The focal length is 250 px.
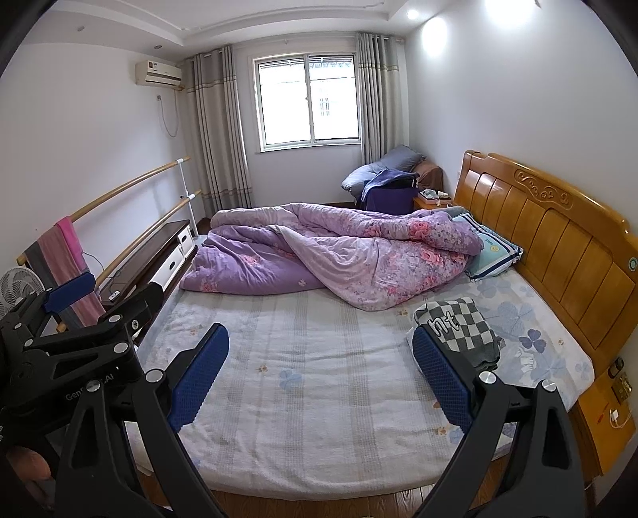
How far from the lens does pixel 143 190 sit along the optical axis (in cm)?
205.8

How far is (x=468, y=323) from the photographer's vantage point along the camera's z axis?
745 mm

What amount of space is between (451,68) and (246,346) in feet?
8.944

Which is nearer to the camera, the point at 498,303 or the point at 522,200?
the point at 498,303

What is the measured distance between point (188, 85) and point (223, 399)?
12.092 feet

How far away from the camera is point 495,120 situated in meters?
1.237

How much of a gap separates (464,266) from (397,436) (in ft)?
2.967

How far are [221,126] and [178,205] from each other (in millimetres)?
1301

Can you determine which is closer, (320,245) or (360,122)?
(320,245)

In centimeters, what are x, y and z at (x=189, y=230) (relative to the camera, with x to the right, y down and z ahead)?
(-146.0, -31.9, 248.0)

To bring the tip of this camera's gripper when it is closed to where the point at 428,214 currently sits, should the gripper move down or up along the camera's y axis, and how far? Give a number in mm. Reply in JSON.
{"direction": "up", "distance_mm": 316}

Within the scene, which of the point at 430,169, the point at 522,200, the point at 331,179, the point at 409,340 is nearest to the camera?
the point at 409,340

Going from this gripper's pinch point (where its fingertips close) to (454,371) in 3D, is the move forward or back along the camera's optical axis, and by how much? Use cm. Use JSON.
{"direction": "back", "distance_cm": 3.5}

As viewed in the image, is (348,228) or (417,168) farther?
(417,168)

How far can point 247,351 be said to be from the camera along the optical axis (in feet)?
2.901

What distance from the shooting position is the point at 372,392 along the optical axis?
70.6 cm

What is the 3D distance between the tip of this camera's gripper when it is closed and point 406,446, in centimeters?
69.0

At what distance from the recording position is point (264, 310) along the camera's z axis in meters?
1.083

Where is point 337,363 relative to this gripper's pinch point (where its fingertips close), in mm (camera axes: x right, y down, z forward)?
(64, 337, 694)

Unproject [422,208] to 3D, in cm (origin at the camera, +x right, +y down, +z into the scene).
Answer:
(97.3, -48.3, 215.2)

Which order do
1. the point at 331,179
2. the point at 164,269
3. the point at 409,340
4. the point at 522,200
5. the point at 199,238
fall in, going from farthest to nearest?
1. the point at 331,179
2. the point at 199,238
3. the point at 164,269
4. the point at 522,200
5. the point at 409,340

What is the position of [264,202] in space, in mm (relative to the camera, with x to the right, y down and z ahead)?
(-786, -815, 3394)

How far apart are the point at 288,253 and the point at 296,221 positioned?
0.416 m

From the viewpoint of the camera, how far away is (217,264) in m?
1.264

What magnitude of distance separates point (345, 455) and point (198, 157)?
3616 mm

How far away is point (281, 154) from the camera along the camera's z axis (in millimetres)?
3154

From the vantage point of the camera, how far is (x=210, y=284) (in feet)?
3.896
